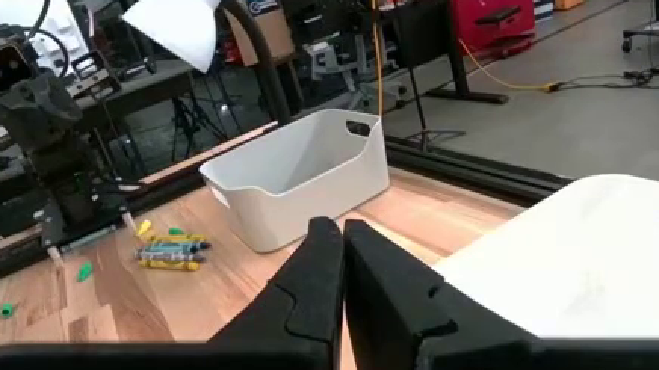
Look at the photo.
The spot at pixel (578,27) has a depth from the camera of 4.21 m.
Seen from the camera, of the spot at pixel (555,56) and the spot at pixel (0,254) the further one is the spot at pixel (555,56).
Going straight from the spot at pixel (626,32) to the spot at pixel (620,103) covers 0.99 m.
The camera sees the spot at pixel (529,130) at a depth of 2.67 m.
The spot at pixel (596,15) is at a depth of 4.46 m.
